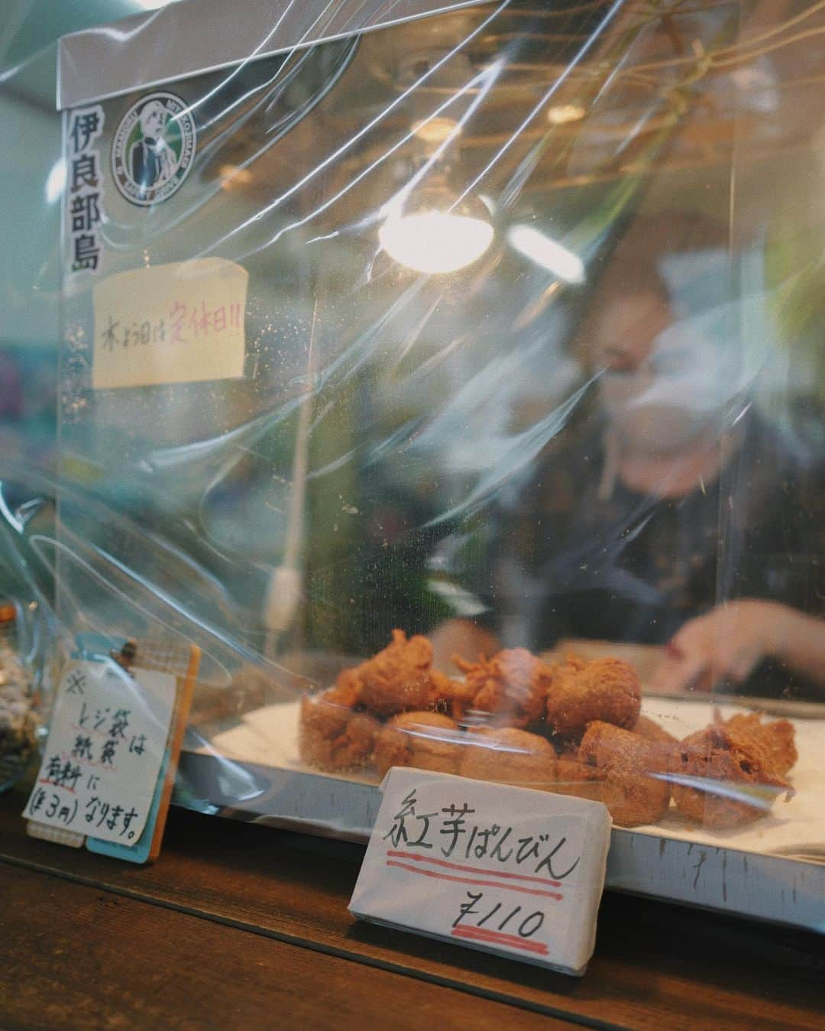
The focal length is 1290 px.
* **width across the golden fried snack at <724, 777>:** 4.9 cm
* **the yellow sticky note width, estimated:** 8.3 cm
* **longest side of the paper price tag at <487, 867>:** 9.6 cm
